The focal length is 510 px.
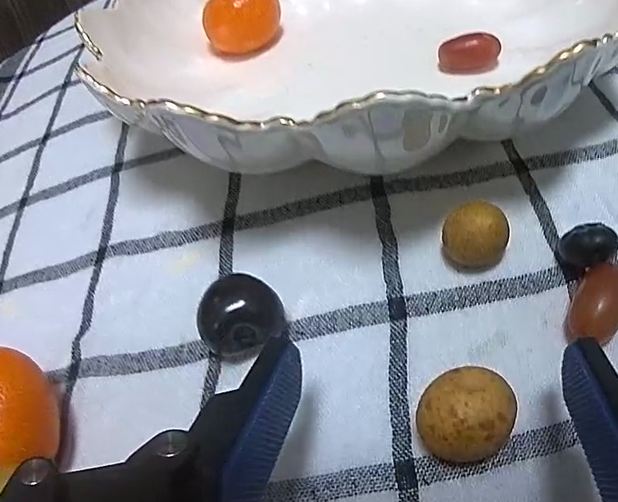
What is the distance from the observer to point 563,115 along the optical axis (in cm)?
20.1

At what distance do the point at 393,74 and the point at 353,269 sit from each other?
0.358ft

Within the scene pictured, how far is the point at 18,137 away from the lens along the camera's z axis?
28.0 cm

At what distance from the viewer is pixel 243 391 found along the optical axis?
101 mm

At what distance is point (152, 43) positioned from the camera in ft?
0.81

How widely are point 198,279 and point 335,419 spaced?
77 millimetres

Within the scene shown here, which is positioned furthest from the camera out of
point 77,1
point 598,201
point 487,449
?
point 77,1

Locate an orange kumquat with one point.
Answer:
(7,411)

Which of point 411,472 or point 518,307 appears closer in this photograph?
point 411,472

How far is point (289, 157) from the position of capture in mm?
160

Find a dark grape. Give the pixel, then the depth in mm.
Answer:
(241, 315), 154 mm

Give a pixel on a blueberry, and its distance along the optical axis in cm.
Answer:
(589, 243), 14.3 cm

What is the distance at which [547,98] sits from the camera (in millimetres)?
142

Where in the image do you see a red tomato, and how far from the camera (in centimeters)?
(468, 53), 21.1 centimeters

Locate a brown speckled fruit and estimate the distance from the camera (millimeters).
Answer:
(466,413), 117 millimeters

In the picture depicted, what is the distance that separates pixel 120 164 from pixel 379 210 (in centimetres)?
13.5

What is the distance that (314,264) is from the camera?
0.18 metres

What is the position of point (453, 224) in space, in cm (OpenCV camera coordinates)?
(4.7, -0.8, 15.9)

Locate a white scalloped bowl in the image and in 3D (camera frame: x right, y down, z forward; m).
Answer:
(569,70), at (0.075, -0.054, 0.127)

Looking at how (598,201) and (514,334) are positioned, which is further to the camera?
(598,201)

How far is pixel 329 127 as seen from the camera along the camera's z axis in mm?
134

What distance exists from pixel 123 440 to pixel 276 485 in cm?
5.6

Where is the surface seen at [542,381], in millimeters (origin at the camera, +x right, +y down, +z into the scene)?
(68, 40, 136)
